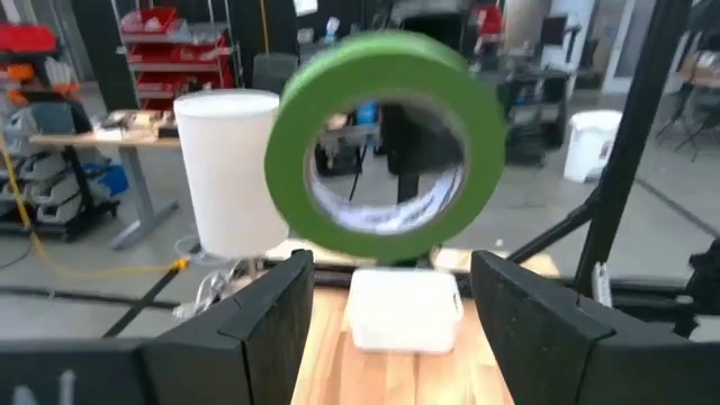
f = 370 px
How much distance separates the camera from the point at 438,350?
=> around 63.2 centimeters
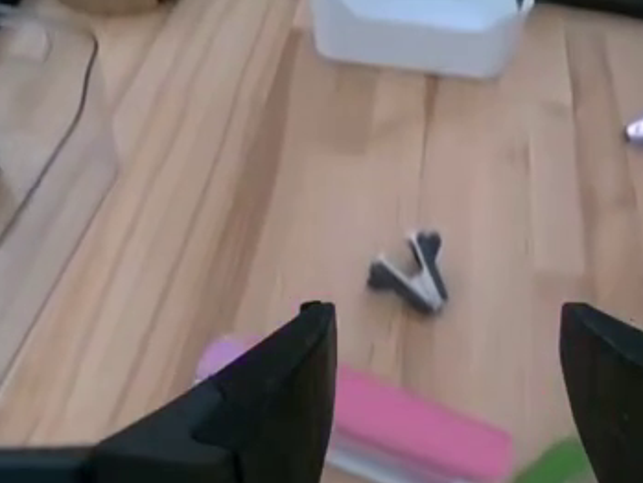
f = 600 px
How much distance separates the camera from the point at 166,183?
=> around 46.8 centimeters
